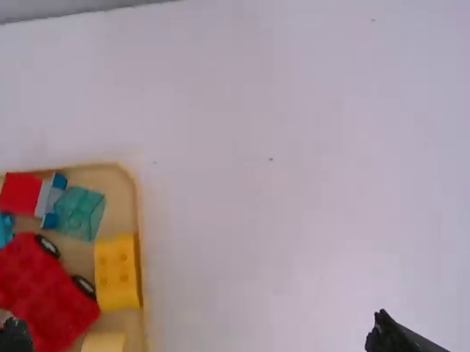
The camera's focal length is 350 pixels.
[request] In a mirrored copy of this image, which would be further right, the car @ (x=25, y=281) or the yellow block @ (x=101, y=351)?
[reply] The car
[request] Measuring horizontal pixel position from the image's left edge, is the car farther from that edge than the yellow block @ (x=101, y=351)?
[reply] No
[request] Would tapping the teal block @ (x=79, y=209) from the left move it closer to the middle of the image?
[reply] Yes
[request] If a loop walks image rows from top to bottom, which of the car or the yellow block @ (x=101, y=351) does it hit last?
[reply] The yellow block
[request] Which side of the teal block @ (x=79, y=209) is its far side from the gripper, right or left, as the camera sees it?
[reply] Left
